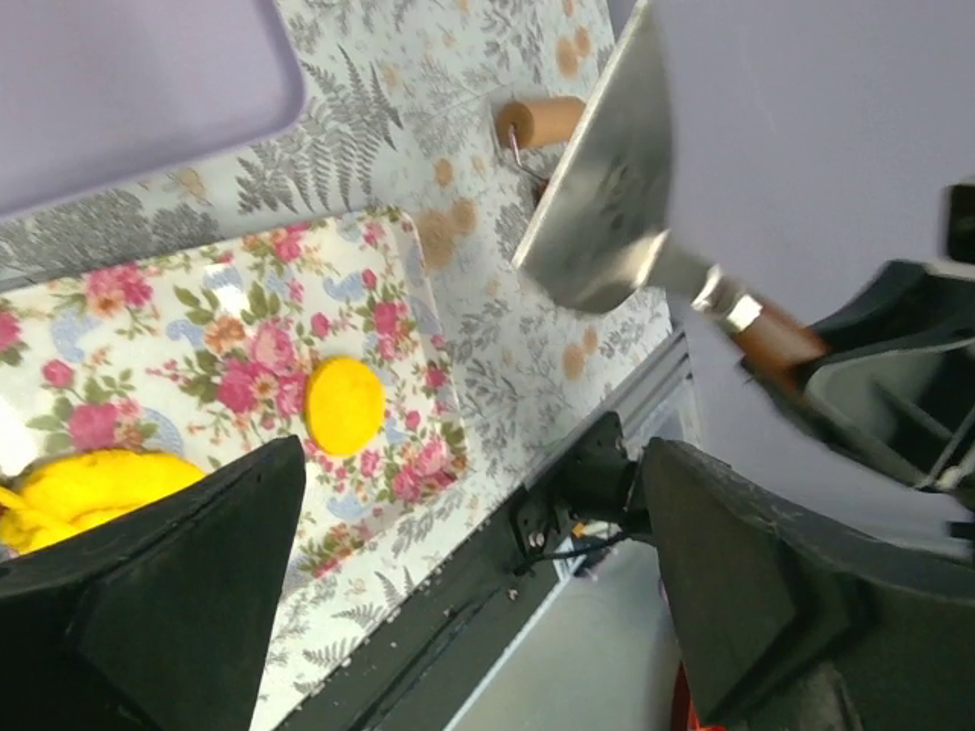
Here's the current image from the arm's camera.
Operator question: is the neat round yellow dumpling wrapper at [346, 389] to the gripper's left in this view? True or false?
true
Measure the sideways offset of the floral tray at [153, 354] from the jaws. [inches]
left: 6.9
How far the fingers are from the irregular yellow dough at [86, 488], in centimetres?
25.1
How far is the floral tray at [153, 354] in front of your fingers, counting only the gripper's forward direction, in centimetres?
14.8
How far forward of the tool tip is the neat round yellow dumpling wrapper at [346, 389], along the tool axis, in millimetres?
188
